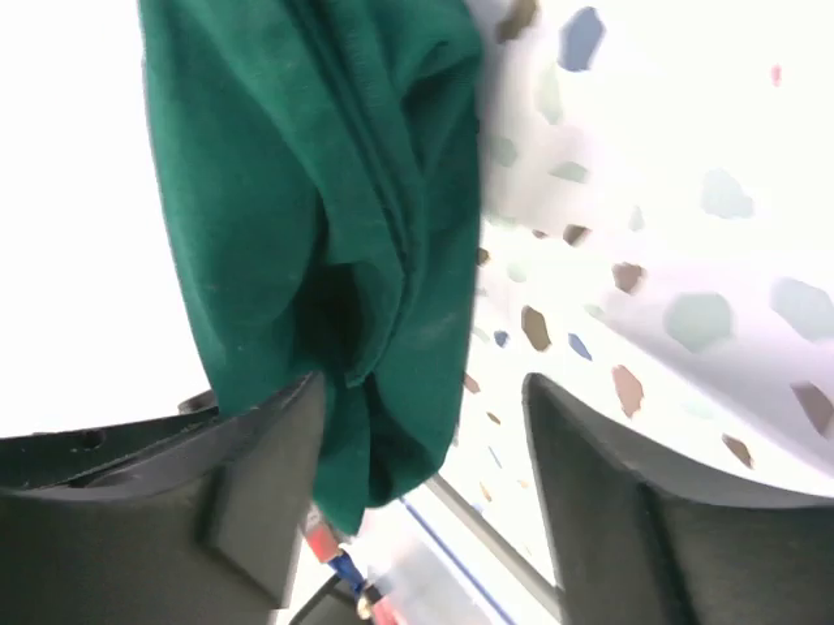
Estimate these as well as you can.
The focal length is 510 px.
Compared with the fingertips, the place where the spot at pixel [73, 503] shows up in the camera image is lower.
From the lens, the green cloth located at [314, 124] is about 13 cm away.
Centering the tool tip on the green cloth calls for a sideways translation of 3 cm to the left.
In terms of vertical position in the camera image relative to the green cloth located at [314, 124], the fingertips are further down.
